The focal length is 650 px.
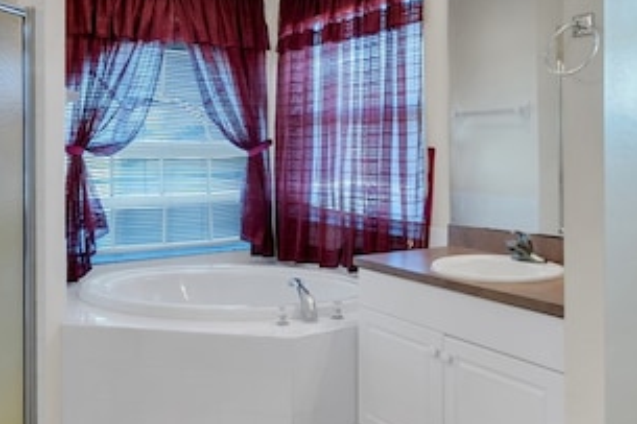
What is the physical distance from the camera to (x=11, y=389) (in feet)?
8.61

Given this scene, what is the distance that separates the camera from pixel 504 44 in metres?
2.71

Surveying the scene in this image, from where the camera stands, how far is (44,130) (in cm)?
263

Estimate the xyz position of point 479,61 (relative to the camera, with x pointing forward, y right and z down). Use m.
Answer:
(2.82, 0.71, -0.67)

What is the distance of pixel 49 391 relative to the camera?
8.87ft

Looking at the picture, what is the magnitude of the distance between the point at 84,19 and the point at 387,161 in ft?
5.83

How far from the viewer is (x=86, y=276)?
3510 millimetres

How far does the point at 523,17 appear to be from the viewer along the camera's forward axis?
103 inches

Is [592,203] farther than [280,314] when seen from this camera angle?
No

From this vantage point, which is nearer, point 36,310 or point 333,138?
point 36,310

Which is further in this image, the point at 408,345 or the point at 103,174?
the point at 103,174

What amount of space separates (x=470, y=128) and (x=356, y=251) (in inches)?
37.1

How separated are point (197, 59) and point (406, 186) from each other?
1.51 m

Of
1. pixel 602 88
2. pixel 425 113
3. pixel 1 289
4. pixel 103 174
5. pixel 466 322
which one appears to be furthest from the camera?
pixel 103 174

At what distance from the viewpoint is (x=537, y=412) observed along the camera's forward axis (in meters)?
1.95

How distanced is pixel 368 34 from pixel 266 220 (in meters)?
1.38

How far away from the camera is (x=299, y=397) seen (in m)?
2.58

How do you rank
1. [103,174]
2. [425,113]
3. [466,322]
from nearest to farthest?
[466,322]
[425,113]
[103,174]

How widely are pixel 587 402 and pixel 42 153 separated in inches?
84.7

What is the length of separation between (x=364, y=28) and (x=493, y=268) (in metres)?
1.46

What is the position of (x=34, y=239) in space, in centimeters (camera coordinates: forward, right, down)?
(265, -115, 10)

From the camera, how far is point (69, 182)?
347 centimetres

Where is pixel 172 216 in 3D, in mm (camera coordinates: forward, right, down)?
(3944, -886, 11)
